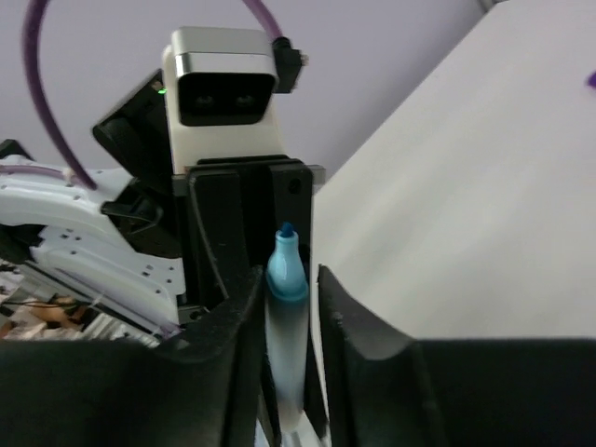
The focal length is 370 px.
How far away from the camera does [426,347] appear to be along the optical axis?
36mm

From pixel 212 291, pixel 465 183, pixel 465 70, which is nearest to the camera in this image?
pixel 212 291

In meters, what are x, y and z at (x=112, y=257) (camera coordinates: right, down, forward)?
(-0.227, 0.041, 0.447)

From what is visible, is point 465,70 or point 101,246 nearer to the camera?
point 101,246

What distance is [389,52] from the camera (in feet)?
2.489

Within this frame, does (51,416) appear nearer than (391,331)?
Yes

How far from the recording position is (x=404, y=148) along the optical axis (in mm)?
632

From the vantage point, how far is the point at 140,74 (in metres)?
0.643

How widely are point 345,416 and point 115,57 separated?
72.1 centimetres

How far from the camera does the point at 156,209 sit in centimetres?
27.9

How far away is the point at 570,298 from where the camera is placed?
0.999ft

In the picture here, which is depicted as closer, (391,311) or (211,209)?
(211,209)

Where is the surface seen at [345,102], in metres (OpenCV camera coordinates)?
(0.106, -0.258, 0.773)

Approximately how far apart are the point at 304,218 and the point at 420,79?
74.7 cm

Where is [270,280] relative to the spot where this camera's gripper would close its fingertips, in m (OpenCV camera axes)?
(-0.007, -0.001, -0.019)

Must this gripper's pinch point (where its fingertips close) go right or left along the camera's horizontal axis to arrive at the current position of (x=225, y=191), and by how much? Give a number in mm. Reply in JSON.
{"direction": "left", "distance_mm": 30}

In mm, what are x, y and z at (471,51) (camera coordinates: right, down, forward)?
(329, -324, 676)

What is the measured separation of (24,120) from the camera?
0.618 metres

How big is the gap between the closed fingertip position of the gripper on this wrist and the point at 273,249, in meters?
0.043

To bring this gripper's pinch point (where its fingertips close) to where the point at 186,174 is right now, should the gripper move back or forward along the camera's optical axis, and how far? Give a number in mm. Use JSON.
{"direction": "forward", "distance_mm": 28}

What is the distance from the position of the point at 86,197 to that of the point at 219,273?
22.2cm

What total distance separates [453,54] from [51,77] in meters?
0.740

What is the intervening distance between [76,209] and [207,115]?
22.1 cm

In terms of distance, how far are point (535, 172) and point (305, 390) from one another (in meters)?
0.386

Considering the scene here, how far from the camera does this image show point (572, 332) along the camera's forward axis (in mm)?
288

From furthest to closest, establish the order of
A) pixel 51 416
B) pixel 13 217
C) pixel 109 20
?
pixel 109 20 > pixel 13 217 > pixel 51 416

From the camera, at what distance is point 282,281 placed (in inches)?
5.03
